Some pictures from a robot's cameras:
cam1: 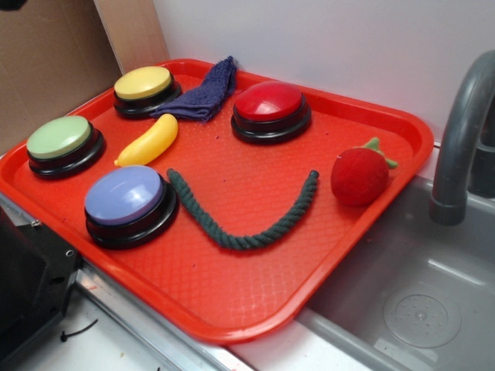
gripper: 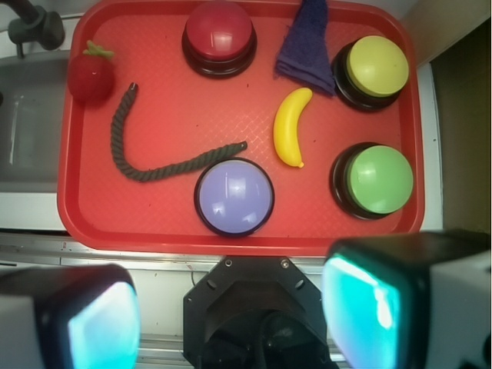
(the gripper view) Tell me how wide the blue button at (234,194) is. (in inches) That'd be about 3.1 in.
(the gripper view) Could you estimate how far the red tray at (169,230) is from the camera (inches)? It's about 11.1 in away.
